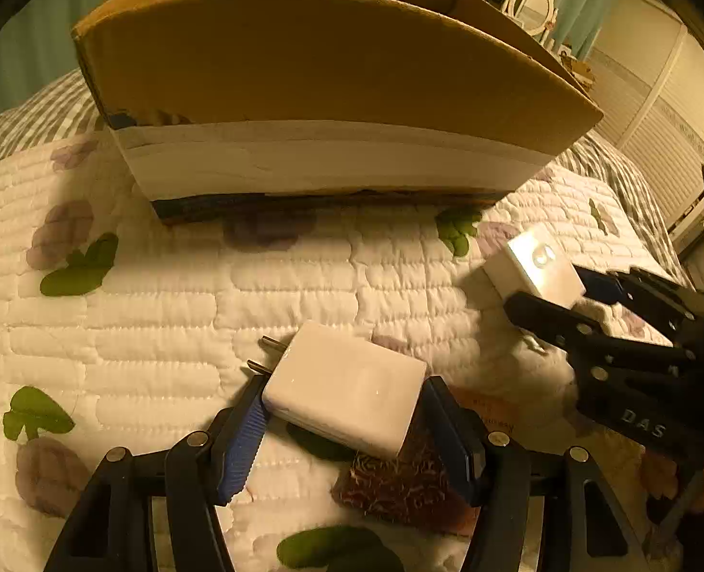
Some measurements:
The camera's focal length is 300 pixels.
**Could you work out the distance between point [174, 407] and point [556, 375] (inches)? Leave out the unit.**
7.2

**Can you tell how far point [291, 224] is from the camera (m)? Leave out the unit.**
0.138

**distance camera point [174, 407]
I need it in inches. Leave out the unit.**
3.6

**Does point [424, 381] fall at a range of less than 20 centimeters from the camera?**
Yes

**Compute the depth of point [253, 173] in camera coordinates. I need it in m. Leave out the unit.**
0.101

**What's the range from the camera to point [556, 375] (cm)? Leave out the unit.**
12.7

